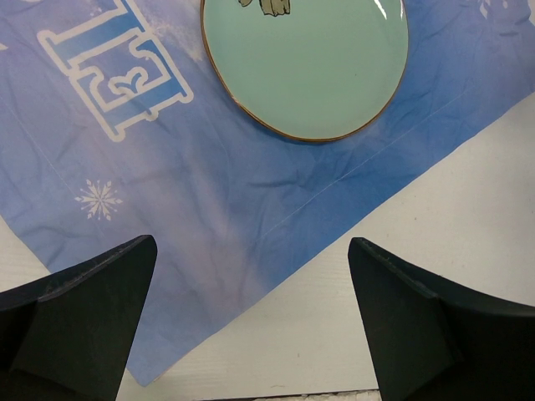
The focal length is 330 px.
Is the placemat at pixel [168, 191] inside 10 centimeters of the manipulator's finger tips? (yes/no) No
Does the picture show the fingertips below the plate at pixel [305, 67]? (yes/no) Yes
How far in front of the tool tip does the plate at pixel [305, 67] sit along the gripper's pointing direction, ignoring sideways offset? 20.9 centimeters
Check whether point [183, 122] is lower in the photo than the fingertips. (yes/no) No
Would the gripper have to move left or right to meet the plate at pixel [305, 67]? Right
